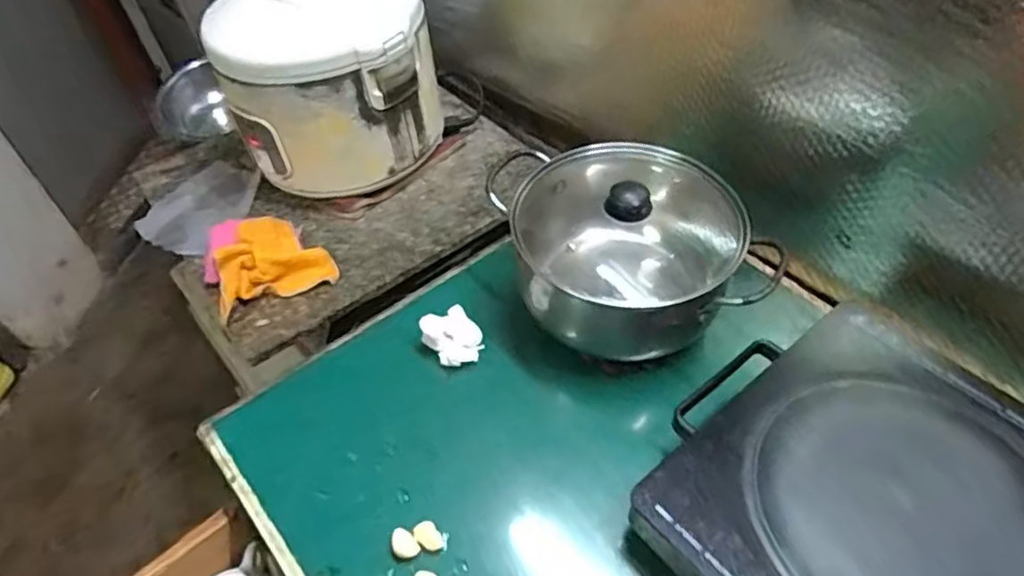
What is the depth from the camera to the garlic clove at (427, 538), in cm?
53.4
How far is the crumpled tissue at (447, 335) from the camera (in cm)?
65.3
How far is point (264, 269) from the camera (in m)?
0.743
